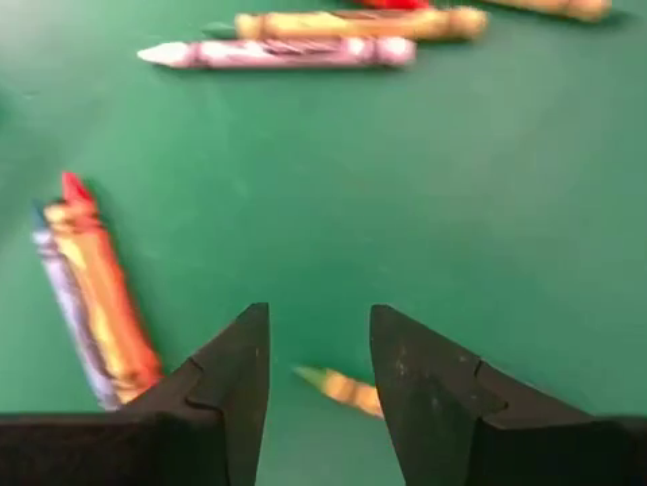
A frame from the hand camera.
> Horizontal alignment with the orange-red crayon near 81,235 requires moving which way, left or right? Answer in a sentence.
Relative to the gripper, the orange-red crayon near 81,235 is on the left.
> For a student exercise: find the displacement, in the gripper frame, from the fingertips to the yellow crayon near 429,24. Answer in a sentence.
The TCP reaches the yellow crayon near 429,24 after a tool-frame translation of 0.037 m right, 0.075 m up and 0.060 m forward.
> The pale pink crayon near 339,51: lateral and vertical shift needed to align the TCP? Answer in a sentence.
To face the pale pink crayon near 339,51 head-on, the hand should translate 0.009 m right and 0.067 m up.
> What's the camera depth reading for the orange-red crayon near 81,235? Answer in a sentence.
The camera sees the orange-red crayon near 81,235 at a depth of 0.157 m.
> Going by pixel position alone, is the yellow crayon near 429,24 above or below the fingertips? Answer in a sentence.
The yellow crayon near 429,24 appears above the fingertips in the shot.
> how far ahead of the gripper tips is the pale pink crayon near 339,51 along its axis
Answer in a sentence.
Ignoring sideways offset, the pale pink crayon near 339,51 is ahead of the fingertips along the tool axis by 0.061 m.
